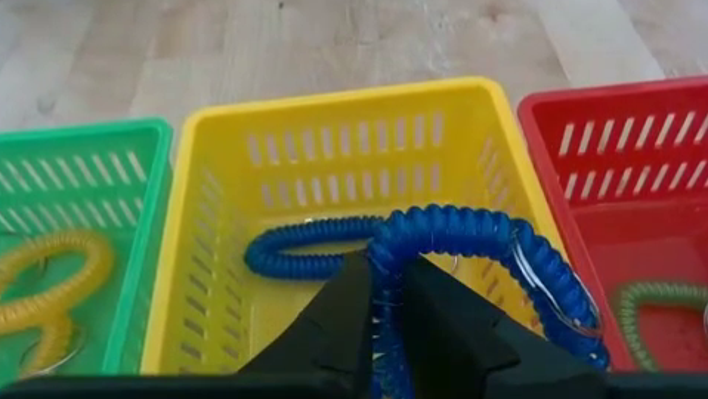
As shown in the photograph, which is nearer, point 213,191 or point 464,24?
point 213,191

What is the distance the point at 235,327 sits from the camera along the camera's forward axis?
17.3 cm

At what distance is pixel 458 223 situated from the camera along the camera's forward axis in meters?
0.10

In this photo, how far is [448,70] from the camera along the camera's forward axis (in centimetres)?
25.7

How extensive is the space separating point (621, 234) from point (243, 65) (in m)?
0.21

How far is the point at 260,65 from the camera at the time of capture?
271 mm

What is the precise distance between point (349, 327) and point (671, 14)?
29.5 cm

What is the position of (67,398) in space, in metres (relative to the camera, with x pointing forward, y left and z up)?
(0.035, 0.021, -0.015)

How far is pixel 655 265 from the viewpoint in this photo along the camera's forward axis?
0.604 ft

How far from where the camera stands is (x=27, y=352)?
0.18m

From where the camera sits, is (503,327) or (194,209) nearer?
(503,327)

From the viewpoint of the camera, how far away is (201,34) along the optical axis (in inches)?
11.45

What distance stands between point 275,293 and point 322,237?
2.9 cm

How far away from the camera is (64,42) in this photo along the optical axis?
29.7cm

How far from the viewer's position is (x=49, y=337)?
0.17 m

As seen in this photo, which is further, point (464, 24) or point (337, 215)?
point (464, 24)

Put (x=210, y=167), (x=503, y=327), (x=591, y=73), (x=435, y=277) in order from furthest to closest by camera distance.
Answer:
(x=591, y=73) > (x=210, y=167) > (x=435, y=277) > (x=503, y=327)

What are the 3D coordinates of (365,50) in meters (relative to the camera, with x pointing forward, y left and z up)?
(0.271, -0.006, 0.085)

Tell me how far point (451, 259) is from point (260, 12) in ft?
0.67

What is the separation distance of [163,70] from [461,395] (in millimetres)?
264

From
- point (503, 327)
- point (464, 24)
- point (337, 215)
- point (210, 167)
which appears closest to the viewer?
point (503, 327)

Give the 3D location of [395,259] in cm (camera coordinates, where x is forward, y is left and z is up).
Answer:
(10.2, -0.9, -1.3)

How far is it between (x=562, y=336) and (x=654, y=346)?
0.304 feet
